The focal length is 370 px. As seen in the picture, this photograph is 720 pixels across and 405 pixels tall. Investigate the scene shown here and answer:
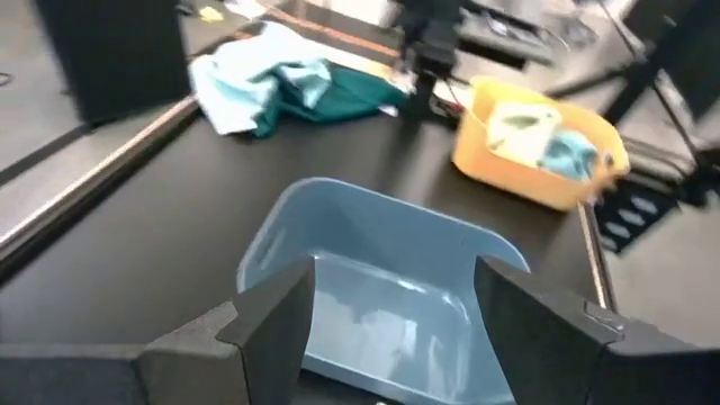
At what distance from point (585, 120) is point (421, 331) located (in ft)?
1.722

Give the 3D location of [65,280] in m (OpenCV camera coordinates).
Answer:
(-0.337, 0.085, 0.408)

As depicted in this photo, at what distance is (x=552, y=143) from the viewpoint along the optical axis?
0.658 meters

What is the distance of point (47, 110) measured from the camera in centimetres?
177.9

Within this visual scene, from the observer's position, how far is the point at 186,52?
5.935 feet

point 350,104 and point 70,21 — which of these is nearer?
point 350,104

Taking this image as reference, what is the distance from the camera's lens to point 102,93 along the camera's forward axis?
1.641 meters

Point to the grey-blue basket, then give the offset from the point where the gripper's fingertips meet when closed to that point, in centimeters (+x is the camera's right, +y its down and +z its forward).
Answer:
(336, 201), offset (-4.1, -2.4, 32.0)

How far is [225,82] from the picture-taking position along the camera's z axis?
63.9 centimetres

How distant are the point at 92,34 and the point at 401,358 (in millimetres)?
1792

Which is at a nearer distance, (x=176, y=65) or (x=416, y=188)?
(x=416, y=188)

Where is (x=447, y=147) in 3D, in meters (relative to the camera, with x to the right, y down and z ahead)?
(0.167, -0.116, 0.728)

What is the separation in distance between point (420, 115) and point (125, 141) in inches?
62.44

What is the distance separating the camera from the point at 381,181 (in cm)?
62.3

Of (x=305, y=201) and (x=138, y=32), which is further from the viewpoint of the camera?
(x=138, y=32)

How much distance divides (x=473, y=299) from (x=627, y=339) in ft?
1.387

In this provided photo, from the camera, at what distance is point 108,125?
5.864ft

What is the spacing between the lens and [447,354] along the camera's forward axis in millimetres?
431
